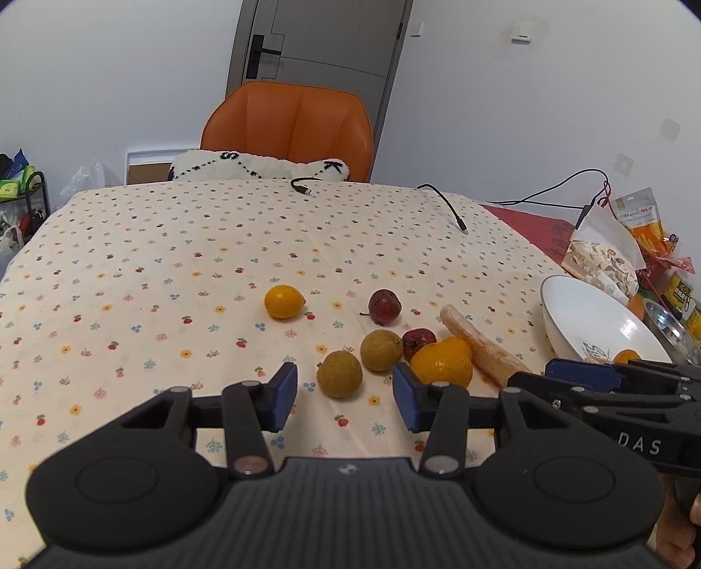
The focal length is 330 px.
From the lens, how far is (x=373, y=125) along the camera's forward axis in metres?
1.67

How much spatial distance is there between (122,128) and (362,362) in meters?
1.66

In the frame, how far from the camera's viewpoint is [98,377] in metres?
0.14

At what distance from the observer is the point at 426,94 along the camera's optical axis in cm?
132.2

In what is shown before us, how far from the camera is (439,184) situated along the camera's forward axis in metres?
1.35

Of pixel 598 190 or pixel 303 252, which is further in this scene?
pixel 598 190

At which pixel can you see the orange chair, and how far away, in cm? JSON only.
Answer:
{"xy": [289, 127], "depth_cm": 83.0}

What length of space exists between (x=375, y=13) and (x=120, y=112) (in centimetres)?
138.1

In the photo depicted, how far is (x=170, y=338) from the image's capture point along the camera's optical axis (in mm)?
186

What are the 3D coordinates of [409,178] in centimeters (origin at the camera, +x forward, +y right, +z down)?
(153.2, 31.1, -56.5)

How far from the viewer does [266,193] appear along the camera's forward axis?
0.42 metres

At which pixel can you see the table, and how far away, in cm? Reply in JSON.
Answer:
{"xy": [132, 245], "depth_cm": 25.9}

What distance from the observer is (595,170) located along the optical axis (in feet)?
2.30

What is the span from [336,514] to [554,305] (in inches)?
12.79

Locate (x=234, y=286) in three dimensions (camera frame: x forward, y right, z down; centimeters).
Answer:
(24.4, -8.8, -0.5)

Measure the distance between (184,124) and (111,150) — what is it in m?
0.40

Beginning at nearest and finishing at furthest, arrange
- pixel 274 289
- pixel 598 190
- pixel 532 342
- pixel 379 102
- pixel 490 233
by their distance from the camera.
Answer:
1. pixel 274 289
2. pixel 532 342
3. pixel 490 233
4. pixel 598 190
5. pixel 379 102

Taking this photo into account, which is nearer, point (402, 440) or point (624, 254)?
point (402, 440)

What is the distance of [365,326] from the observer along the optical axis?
238 mm
